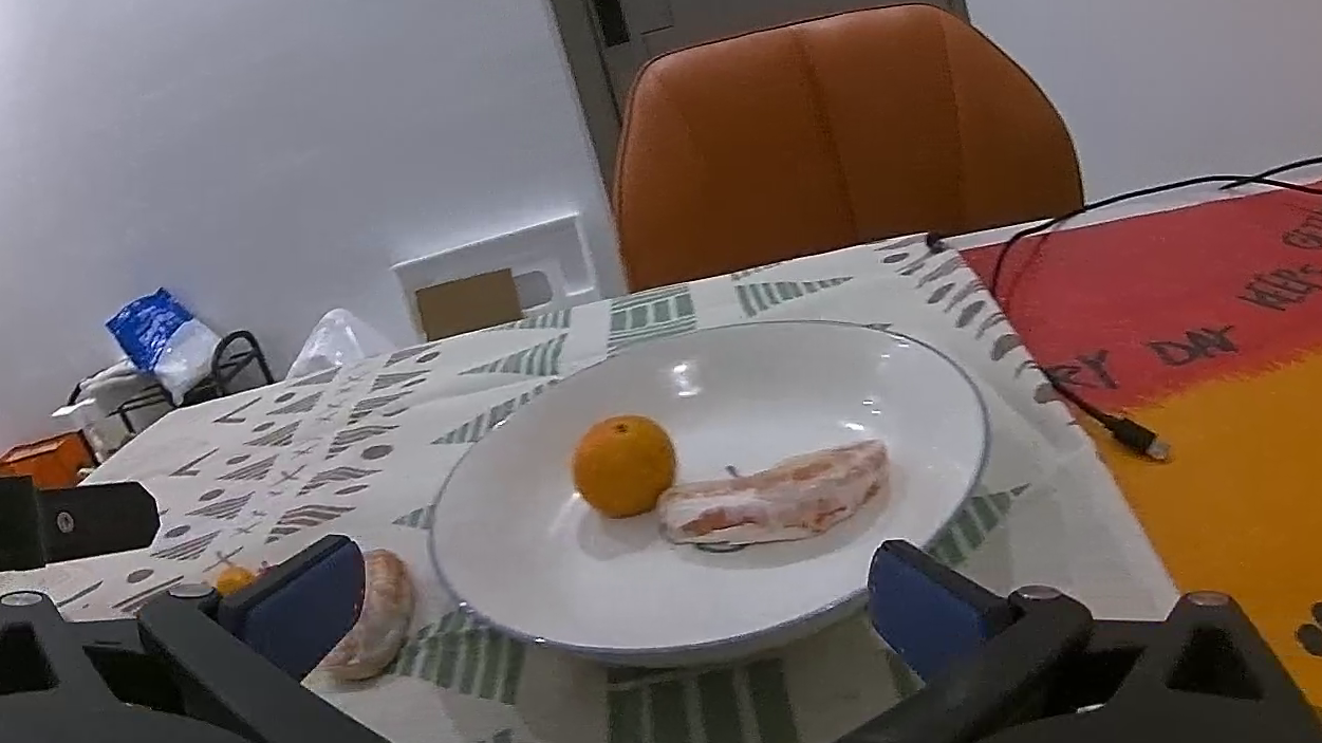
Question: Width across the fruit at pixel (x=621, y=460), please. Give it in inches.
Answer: 1.6 in.

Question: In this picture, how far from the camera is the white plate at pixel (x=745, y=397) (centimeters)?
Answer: 35.7 cm.

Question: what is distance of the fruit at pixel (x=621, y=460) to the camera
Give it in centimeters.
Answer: 30.9 cm.

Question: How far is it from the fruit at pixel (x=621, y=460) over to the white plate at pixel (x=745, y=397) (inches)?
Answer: 3.0 in.

